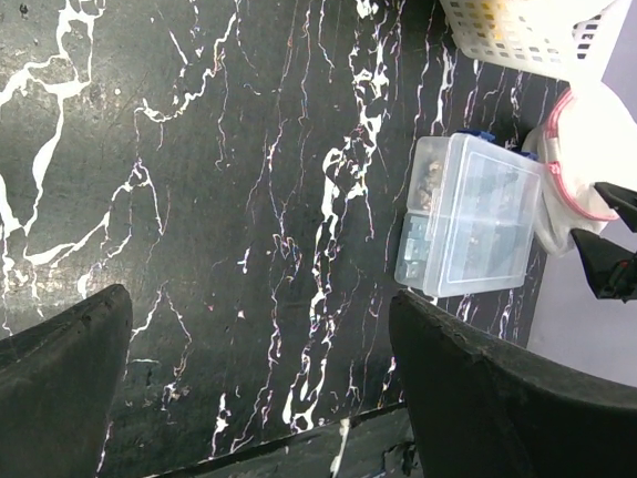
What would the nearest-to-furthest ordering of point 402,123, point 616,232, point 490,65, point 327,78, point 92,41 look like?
point 92,41
point 327,78
point 402,123
point 490,65
point 616,232

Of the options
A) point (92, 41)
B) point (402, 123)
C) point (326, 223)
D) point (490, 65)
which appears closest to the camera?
point (92, 41)

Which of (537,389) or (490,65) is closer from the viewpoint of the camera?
(537,389)

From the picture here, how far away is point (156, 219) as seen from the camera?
0.24 metres

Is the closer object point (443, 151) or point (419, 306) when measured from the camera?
point (419, 306)

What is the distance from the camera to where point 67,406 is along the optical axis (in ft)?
0.31

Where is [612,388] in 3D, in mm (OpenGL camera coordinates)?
(43, -22, -75)

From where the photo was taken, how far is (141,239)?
0.24 metres

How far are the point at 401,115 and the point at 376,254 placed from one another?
114 millimetres

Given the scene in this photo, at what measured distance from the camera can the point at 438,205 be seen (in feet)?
1.30

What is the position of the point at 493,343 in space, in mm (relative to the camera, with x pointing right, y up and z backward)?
(35, -21, -100)

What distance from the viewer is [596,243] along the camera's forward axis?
1.857ft

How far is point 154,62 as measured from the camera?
8.90 inches

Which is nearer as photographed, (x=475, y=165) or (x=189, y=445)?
(x=189, y=445)

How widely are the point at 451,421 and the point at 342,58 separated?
0.28 metres

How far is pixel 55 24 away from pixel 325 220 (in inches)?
8.23

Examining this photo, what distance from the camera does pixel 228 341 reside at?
0.973 feet

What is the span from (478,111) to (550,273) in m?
0.40

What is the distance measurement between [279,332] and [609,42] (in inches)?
14.05

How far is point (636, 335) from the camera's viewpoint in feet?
2.37

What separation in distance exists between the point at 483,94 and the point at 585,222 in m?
0.20

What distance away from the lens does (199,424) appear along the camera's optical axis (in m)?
0.29

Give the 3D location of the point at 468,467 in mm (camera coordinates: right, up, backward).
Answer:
(28, -43, -94)
